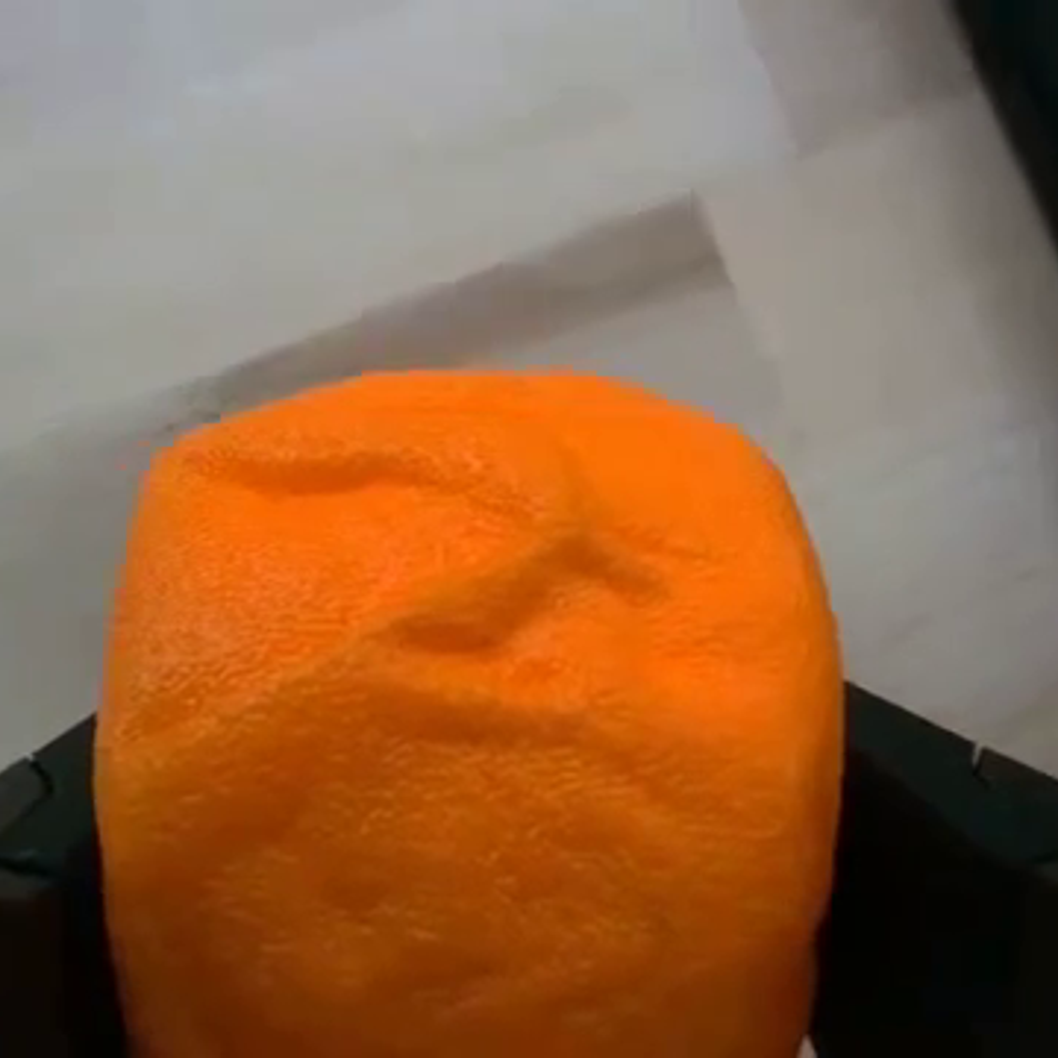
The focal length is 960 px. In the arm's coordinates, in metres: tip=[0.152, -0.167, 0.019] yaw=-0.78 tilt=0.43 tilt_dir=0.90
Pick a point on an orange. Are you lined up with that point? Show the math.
Orange: pixel (468, 721)
Going straight down, the gripper lands at: (496, 685)
Offset right in the image ≈ -0.004 m
Offset up in the image ≈ 0.001 m
Image right, in the arm's axes = (cos(yaw), sin(yaw)) = (cos(-0.78), sin(-0.78)) = (0.711, -0.703)
Image up, in the arm's axes = (-sin(yaw), cos(yaw)) = (0.703, 0.711)
Move = offset right * image right + offset up * image up = -0.004 * (0.711, -0.703) + 0.001 * (0.703, 0.711) = (-0.002, 0.004) m
New position = tip + move = (0.152, -0.167) + (-0.002, 0.004) = (0.150, -0.163) m
Length of the move = sqrt((-0.002)^2 + 0.004^2) = 0.004 m
Lined up (within 0.02 m)? 0.004 < 0.02, so yes
